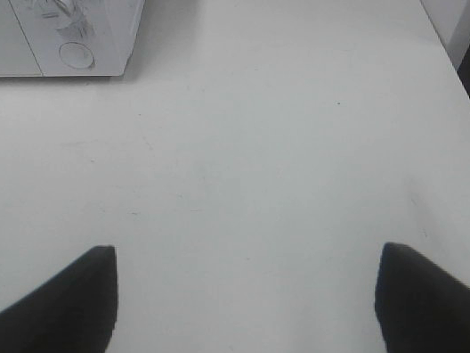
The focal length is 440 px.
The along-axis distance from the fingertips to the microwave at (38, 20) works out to 0.381m.
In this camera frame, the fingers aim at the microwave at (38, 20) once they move up.
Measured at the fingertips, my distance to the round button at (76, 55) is 0.442m.
